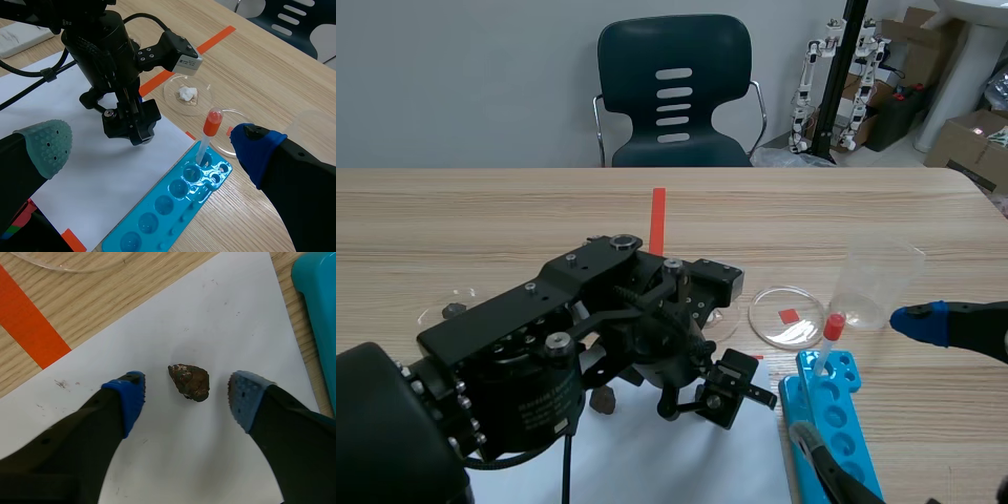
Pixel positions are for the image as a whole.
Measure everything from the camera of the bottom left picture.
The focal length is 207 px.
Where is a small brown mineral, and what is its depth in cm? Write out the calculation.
Position in the image: (190, 382)
Opposite edges: (174, 382), (209, 382)
Size in pixels = 209 - 174 = 35 px
Physical size ≈ 1.9 cm
Depth = focal length · physical size / size in pixels = 207 · 1.9 / 35 = 11.2 cm
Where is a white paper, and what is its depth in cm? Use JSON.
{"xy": [220, 320], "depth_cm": 11.9}
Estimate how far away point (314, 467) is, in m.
0.074
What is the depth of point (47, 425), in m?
0.126
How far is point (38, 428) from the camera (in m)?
0.126
